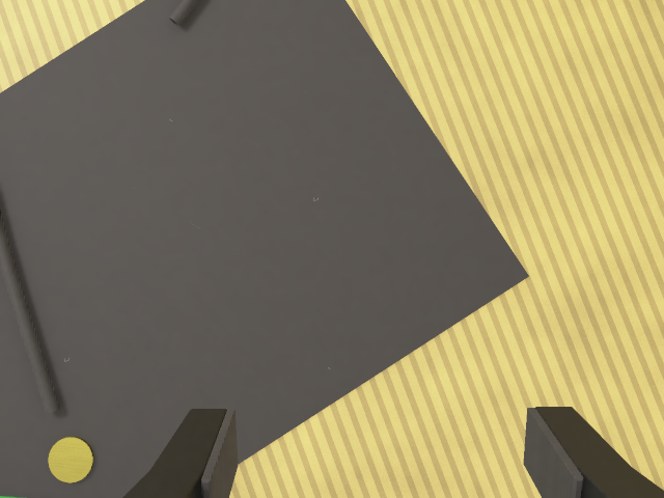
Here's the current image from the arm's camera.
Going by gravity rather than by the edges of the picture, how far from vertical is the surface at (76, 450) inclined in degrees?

About 90°

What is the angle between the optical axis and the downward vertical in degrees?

About 3°

